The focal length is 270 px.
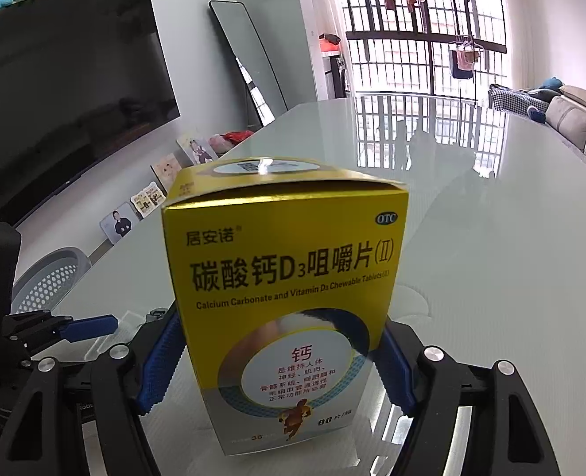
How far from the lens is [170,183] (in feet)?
3.918

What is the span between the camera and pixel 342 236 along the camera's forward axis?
7.1cm

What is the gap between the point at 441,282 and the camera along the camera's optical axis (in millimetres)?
198

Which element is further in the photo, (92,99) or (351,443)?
(92,99)

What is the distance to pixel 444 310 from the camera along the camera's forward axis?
6.98 inches

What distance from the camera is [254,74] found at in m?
1.657

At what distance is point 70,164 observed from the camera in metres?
0.722

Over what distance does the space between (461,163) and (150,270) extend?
0.455 metres

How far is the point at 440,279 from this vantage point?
0.200 m

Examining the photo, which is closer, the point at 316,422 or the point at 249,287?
the point at 249,287

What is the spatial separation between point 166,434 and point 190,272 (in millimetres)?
146

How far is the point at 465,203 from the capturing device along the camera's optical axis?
275mm

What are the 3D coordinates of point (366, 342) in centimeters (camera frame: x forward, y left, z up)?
(9.1, -2.7, -3.8)

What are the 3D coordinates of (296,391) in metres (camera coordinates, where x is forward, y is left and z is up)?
(0.092, -0.002, -0.058)

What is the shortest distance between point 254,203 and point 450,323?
178 millimetres

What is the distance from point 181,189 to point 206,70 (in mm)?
1789

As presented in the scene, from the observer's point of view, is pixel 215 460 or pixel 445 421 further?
pixel 215 460
